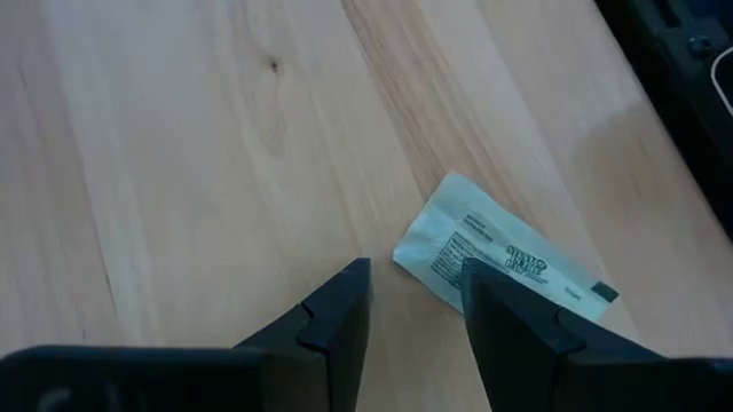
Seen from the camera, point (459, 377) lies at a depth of 101mm.
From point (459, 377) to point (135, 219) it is 98mm.
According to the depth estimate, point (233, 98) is 109mm from the camera.
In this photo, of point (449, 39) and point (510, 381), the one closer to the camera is point (510, 381).
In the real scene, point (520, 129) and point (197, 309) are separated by 108mm, point to point.
